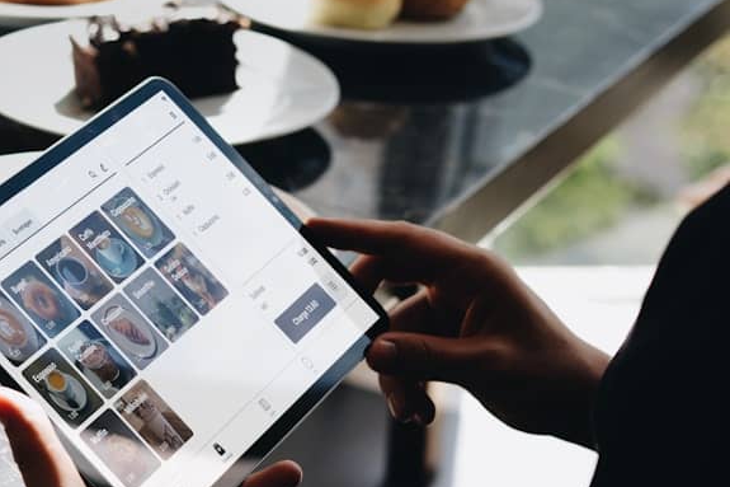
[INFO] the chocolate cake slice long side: 103 mm
